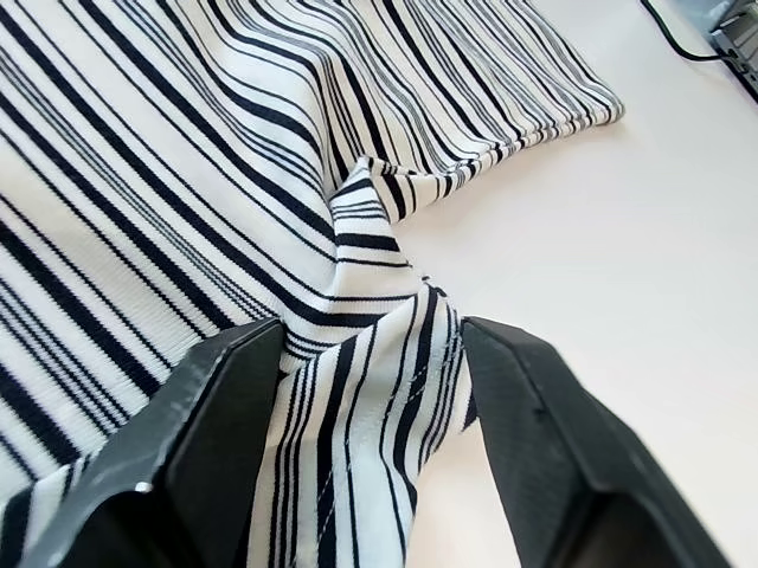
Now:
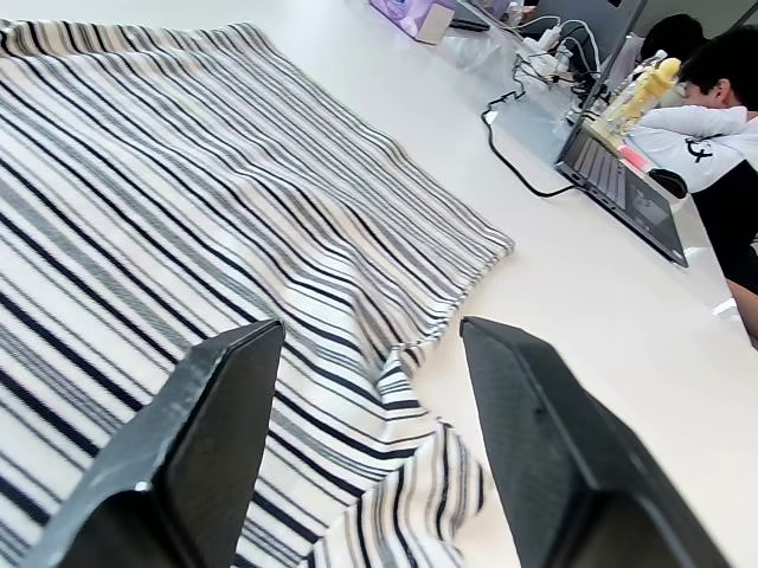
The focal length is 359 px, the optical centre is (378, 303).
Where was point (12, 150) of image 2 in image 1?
out of view
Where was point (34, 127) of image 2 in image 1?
out of view
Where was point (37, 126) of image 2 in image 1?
out of view
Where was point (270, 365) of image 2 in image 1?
on the gripper
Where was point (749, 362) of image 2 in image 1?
out of view
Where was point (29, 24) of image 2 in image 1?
out of view
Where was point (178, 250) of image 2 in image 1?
out of view
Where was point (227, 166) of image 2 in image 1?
out of view
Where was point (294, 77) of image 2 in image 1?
out of view
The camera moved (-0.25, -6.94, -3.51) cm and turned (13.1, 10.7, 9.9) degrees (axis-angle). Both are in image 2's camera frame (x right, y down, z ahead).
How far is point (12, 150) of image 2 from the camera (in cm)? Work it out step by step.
Same point in image 1: out of view, so can't triangulate
Estimated depth ≈ 15.8 cm
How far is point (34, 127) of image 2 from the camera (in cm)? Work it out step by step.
Same point in image 1: out of view, so can't triangulate
Estimated depth ≈ 17.1 cm
